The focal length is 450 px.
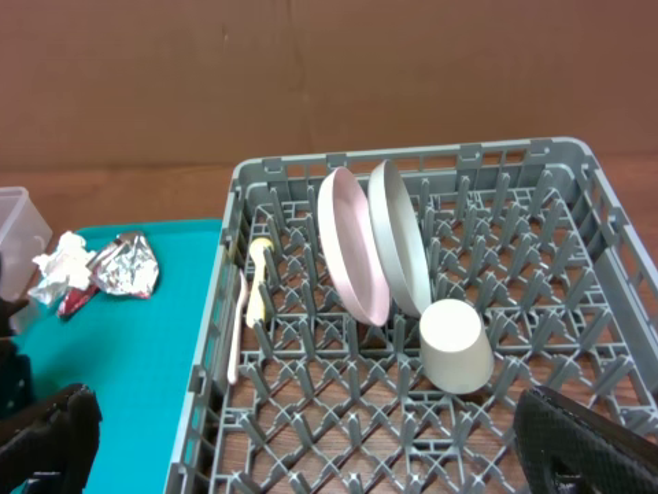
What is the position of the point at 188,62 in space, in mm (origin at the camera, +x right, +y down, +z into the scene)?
(-216, -283, 667)

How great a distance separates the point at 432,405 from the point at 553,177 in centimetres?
37.9

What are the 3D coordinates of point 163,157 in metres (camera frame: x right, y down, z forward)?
(-0.309, -0.168, 0.813)

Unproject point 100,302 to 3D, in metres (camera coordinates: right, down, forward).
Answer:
(-0.341, 0.083, 0.645)

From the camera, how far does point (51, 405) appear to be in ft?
0.254

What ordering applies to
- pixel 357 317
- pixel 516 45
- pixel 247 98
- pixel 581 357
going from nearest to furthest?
pixel 357 317 < pixel 581 357 < pixel 516 45 < pixel 247 98

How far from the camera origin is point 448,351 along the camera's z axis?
0.420 m

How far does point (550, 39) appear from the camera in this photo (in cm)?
60.9

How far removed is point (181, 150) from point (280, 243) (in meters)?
0.309

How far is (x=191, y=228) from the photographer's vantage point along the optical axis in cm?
71.5

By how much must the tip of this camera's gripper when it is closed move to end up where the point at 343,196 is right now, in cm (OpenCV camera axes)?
(2.1, -9.0, 40.4)

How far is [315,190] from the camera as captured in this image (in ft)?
2.213

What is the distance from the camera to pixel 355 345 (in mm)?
515

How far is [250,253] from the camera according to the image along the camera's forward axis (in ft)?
1.976

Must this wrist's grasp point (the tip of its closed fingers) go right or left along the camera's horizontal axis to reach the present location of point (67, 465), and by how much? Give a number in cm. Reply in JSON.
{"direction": "left", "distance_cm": 4.4}

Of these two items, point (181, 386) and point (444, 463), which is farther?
point (181, 386)

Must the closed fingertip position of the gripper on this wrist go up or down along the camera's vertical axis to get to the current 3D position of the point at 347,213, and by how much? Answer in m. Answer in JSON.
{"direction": "up", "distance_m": 0.072}

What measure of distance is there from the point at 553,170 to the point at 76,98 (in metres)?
0.768

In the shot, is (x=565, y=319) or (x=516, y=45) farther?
(x=516, y=45)

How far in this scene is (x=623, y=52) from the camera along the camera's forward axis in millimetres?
617

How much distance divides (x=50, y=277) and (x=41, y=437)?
25.97 inches

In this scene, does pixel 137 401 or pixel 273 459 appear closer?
pixel 273 459

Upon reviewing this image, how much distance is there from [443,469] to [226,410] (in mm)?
237

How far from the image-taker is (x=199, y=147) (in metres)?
0.790

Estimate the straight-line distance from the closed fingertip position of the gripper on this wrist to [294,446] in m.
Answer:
0.425

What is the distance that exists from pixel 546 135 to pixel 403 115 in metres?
0.228

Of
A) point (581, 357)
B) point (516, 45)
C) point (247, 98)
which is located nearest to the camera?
point (581, 357)
